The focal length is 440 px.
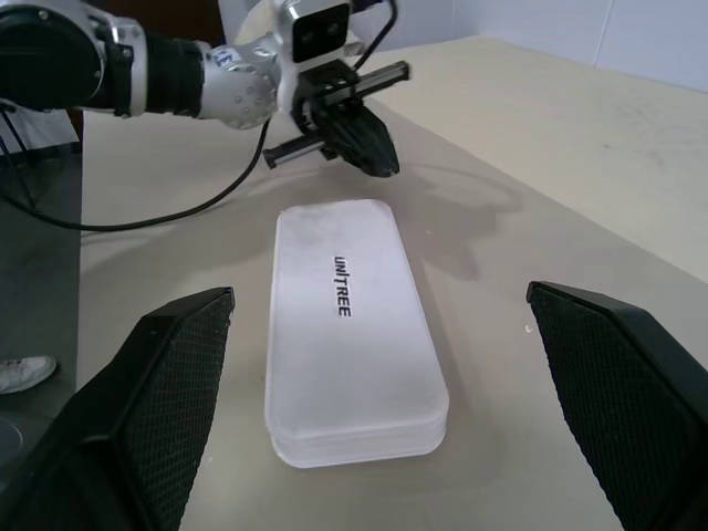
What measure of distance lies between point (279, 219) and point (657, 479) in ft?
0.926

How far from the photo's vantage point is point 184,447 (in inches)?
2.81

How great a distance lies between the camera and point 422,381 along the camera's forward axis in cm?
20.3

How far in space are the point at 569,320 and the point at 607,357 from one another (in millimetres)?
13

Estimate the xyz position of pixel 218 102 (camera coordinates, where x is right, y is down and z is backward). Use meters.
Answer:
(-0.102, -0.128, -0.341)

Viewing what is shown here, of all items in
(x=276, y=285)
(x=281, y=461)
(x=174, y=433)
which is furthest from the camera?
(x=276, y=285)

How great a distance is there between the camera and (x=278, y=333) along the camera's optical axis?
0.232 meters

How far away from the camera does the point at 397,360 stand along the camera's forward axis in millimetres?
214

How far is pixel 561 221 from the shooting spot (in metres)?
0.352

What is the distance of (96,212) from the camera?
0.392 meters

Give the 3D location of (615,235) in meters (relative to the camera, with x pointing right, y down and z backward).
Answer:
(0.206, -0.024, -0.336)

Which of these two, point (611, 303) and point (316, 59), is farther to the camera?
point (316, 59)

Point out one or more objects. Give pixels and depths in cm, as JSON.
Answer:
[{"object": "case", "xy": [351, 332], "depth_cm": 23.0}]

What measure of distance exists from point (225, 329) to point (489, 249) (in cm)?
26.1

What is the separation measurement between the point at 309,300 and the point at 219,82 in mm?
196

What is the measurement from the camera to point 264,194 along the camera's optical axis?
0.401 meters

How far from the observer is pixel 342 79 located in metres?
0.301

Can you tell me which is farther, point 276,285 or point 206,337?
point 276,285
